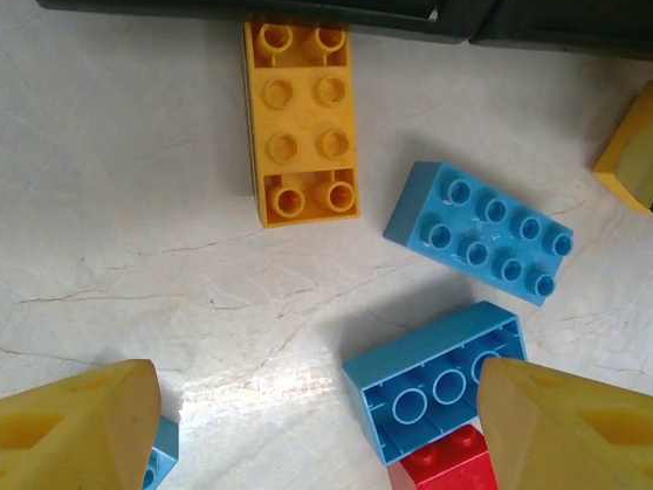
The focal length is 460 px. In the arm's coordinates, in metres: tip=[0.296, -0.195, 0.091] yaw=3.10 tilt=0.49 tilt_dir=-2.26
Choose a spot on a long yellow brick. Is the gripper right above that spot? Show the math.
Long yellow brick: at (297, 122)
Where the gripper would land: (253, 298)
Error right in the picture ≈ 0.010 m
Error up in the picture ≈ 0.058 m
Picture right, in the arm's axes = (cos(yaw), sin(yaw)) = (cos(3.10), sin(3.10)) = (-0.999, 0.042)
Picture up, in the arm's axes = (-sin(yaw), cos(yaw)) = (-0.042, -0.999)
Move = error right × picture right + error up × picture up = 0.010 × (-0.999, 0.042) + 0.058 × (-0.042, -0.999) = (-0.012, -0.058) m
Goal = tip + move = (0.296, -0.195) + (-0.012, -0.058) = (0.284, -0.253) m
Distance to move = √((-0.012)² + (-0.058)²) = 0.059 m
Lined up (within 0.02 m)? 0.059 ≥ 0.02, so no
